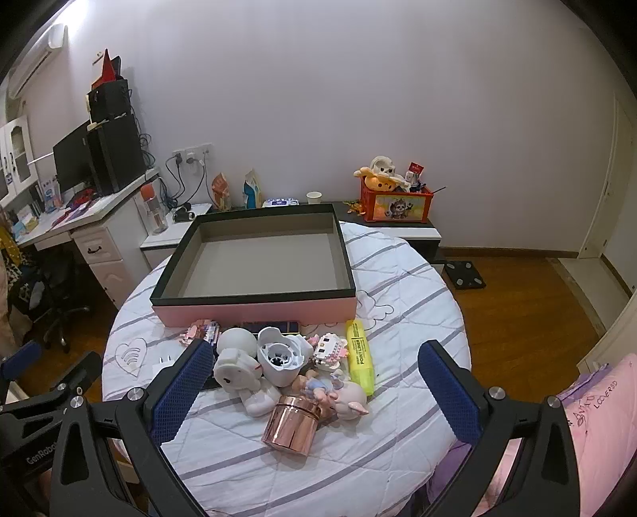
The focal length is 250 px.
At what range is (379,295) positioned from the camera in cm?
35.8

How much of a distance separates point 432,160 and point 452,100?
1.269 feet

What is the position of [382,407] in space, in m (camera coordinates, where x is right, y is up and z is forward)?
(0.074, -0.146, 0.230)

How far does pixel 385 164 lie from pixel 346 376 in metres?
0.96

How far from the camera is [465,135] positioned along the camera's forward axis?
1.03m

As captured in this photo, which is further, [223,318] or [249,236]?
[249,236]

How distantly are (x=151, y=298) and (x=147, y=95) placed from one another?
4.340ft

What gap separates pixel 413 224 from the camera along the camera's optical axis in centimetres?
111.6

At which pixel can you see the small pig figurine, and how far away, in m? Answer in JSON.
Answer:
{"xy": [348, 400], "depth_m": 0.208}

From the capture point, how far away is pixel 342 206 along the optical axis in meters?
1.27

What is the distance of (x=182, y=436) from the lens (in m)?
0.20

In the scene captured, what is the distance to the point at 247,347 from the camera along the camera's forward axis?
24.9 cm

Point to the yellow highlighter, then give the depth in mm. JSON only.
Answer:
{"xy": [360, 356], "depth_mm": 271}

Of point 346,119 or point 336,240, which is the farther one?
point 346,119

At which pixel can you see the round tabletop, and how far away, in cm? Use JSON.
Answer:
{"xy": [358, 457], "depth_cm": 18.9}

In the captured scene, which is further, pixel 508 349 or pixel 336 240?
pixel 508 349

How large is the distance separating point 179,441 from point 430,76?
1536 millimetres

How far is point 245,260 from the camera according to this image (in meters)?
0.43

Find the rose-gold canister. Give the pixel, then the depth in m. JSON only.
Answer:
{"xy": [293, 424], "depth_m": 0.195}

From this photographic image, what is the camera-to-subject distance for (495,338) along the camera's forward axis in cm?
103.7

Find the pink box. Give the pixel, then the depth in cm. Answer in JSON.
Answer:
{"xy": [255, 308], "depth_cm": 30.2}

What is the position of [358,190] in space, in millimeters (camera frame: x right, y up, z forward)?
(248, 452, 1287)
